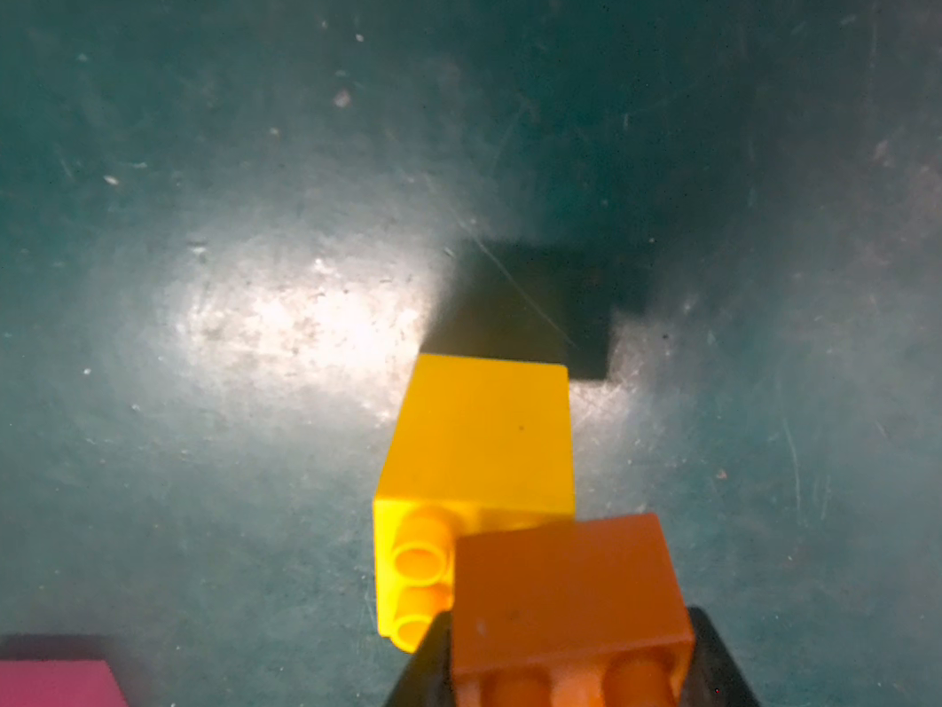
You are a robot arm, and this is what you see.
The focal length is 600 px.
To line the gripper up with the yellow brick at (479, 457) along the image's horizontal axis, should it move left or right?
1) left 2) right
1) left
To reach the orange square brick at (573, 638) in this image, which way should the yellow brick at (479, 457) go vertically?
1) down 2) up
1) down
